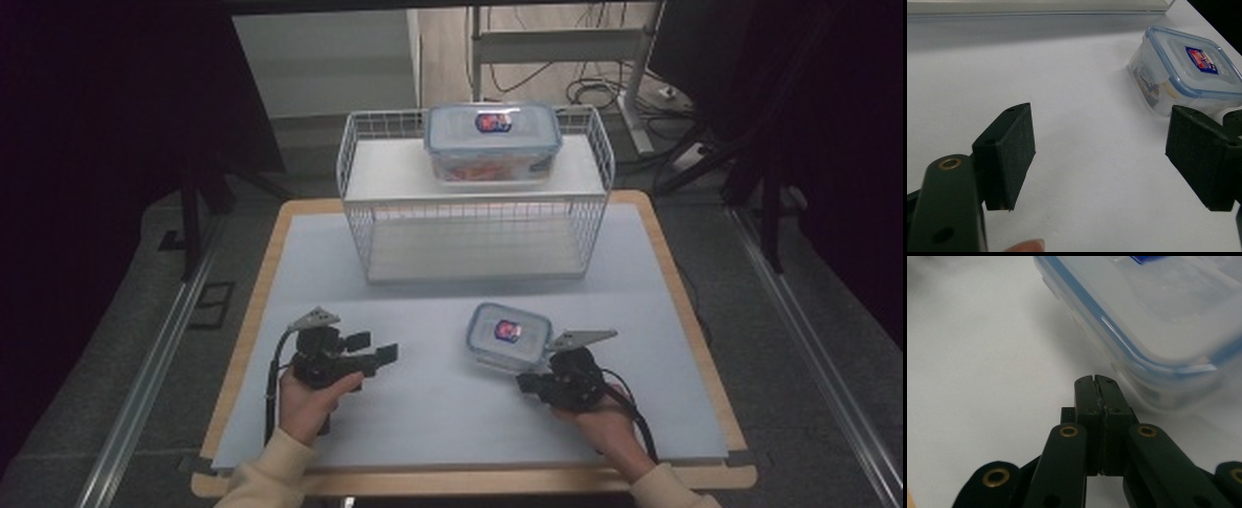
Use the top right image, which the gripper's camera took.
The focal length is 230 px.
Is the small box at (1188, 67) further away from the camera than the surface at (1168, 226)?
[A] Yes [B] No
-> [A]
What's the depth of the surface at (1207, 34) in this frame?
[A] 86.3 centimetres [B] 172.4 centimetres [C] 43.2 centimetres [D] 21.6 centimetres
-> [C]
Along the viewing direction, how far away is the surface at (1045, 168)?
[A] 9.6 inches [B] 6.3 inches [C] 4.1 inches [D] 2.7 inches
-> [B]
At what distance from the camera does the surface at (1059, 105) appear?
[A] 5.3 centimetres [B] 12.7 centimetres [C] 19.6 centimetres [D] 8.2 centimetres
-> [C]
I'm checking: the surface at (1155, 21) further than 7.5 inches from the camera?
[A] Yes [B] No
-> [A]
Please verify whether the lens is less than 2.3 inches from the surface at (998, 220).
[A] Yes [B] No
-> [B]
